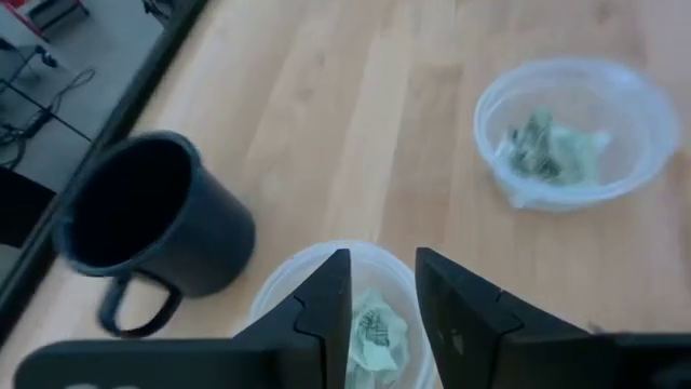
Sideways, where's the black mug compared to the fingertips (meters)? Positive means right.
-0.170
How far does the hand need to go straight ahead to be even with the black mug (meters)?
0.164
